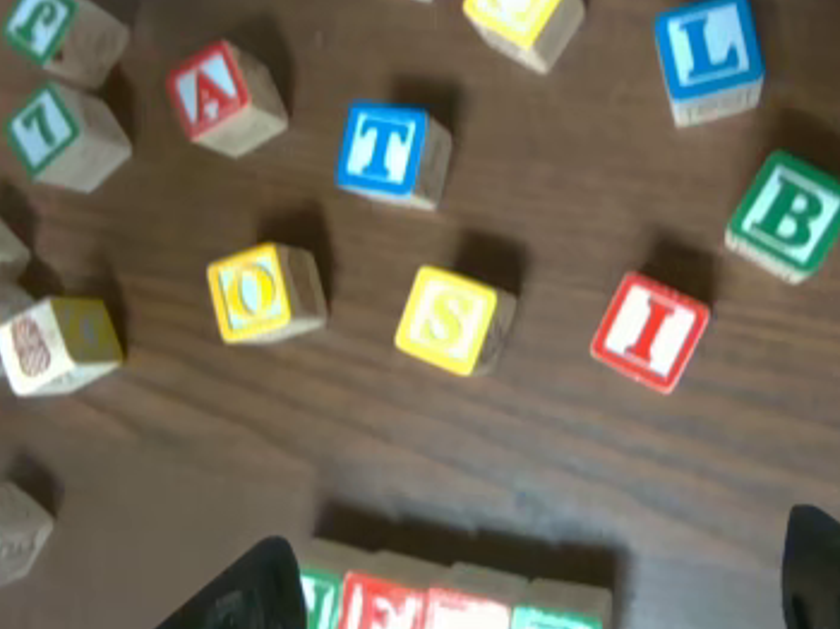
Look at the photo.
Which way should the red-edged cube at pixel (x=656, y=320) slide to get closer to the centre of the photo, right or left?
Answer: Left
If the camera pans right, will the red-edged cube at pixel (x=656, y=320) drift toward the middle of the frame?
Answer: Yes
